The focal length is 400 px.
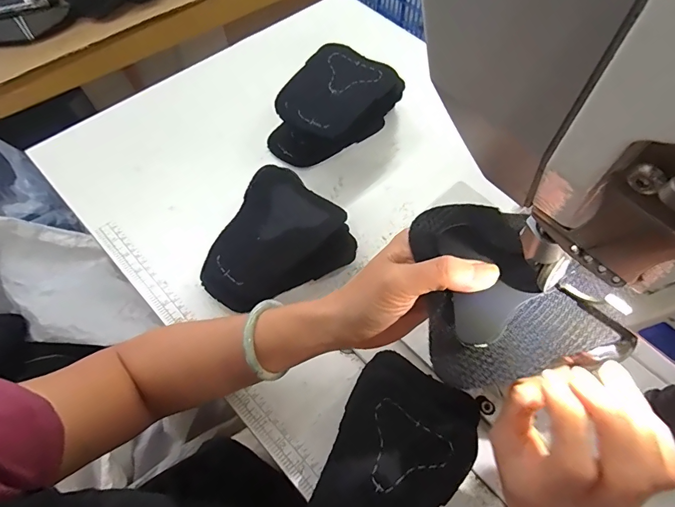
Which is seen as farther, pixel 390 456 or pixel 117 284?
pixel 117 284

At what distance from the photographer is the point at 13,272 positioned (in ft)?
2.079

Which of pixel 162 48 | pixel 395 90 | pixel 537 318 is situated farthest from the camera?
pixel 162 48

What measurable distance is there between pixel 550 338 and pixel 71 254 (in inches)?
26.24

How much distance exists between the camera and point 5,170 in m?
0.894

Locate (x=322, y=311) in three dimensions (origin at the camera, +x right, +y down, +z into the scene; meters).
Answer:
(-0.009, 0.040, 0.269)

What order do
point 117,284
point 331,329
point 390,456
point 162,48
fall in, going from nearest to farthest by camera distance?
point 331,329, point 390,456, point 117,284, point 162,48

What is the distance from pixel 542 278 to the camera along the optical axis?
0.198 m

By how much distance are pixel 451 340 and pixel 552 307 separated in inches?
2.23

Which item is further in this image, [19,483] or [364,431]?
[364,431]

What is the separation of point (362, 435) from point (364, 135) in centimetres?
35.8

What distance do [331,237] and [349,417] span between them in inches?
6.46

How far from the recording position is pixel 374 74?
0.477 metres

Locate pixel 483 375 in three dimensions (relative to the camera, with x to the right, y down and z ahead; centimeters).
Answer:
(7.9, 6.6, 20.8)

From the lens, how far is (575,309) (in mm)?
205

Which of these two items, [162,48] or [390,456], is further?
[162,48]

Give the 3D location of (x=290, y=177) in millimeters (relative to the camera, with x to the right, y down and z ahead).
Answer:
(-47, -79, 418)

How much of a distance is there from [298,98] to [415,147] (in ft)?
0.536

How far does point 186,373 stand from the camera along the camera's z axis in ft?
1.045

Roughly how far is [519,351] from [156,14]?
691 millimetres

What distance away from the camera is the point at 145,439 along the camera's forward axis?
51.2 centimetres

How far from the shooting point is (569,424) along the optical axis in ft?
0.544

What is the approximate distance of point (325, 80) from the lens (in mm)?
469
